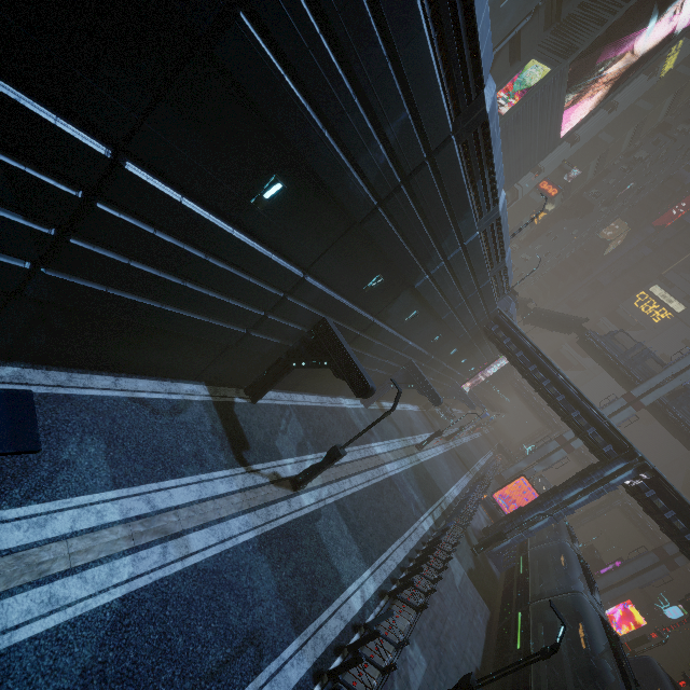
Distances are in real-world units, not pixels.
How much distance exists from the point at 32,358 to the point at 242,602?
8.11 metres

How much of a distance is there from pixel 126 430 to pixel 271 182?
7.67m

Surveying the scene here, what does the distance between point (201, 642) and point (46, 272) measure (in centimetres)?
851

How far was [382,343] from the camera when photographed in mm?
19484

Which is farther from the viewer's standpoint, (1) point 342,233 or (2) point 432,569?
(2) point 432,569

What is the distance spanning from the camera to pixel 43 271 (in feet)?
22.9

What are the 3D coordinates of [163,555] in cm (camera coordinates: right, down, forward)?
(-428, 496, 812)

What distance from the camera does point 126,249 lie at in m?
7.48

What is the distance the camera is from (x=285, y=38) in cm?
602

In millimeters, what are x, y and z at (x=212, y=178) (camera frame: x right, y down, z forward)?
(-2862, -3610, 7477)

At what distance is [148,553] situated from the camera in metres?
7.93

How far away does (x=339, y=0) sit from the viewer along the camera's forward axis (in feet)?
19.7

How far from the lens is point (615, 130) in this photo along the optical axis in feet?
168

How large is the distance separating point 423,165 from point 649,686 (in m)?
30.6

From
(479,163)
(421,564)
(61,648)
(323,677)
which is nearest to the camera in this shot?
(61,648)

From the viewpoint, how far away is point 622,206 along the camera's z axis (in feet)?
226

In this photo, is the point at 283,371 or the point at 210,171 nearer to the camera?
the point at 210,171

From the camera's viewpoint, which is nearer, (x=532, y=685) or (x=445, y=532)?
(x=532, y=685)

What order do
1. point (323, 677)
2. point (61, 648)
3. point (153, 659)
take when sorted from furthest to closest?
1. point (323, 677)
2. point (153, 659)
3. point (61, 648)

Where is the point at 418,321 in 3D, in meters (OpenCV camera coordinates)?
(4.32, -1.36, 20.20)

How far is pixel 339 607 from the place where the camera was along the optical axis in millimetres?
11156

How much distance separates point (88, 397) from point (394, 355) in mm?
16043

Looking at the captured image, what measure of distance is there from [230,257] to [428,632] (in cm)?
1596
